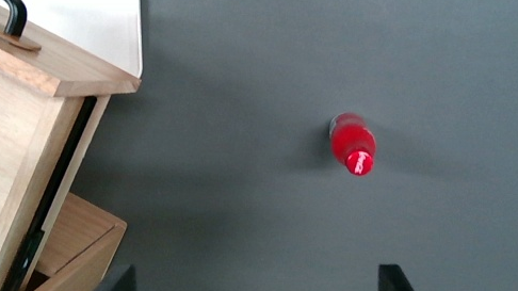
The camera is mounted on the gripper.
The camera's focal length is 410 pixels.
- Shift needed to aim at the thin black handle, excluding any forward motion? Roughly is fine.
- 0.21 m left, 0.12 m up
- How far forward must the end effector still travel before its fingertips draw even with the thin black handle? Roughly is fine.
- 0.20 m
